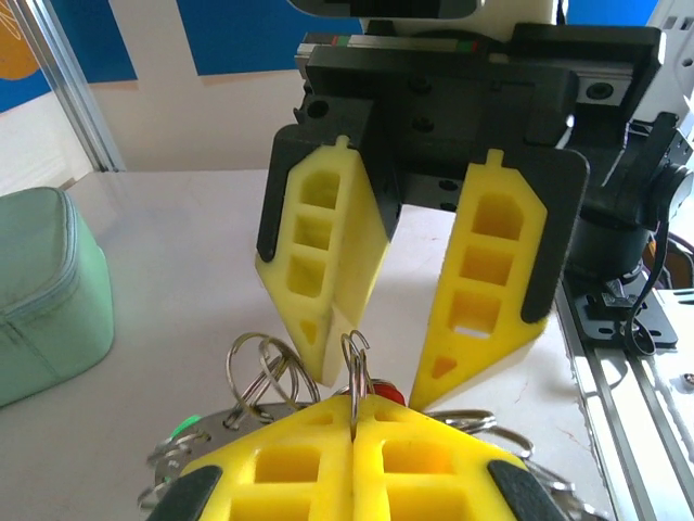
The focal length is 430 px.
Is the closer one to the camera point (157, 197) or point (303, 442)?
point (303, 442)

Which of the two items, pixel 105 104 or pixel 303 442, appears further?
pixel 105 104

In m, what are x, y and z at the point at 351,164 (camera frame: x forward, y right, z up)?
(0.112, 0.001, 0.025)

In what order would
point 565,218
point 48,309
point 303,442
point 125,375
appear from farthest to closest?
point 125,375 > point 48,309 > point 565,218 > point 303,442

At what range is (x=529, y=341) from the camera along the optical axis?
0.096m

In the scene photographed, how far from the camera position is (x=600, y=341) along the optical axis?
34.1cm

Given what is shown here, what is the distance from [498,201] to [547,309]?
0.089 feet

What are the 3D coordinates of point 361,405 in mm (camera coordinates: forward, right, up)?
(84, 3, -29)

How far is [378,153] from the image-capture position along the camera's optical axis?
5.05 inches

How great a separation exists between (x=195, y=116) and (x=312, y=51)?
0.683m

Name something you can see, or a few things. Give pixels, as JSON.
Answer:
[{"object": "keyring", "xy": [266, 375]}]

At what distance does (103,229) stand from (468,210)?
0.597 m

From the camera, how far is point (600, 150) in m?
0.121

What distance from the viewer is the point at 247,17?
62.2 cm

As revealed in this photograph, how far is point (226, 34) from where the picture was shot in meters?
0.641

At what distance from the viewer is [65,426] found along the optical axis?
13.16 inches

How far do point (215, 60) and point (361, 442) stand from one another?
72.0cm

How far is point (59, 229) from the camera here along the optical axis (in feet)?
1.314
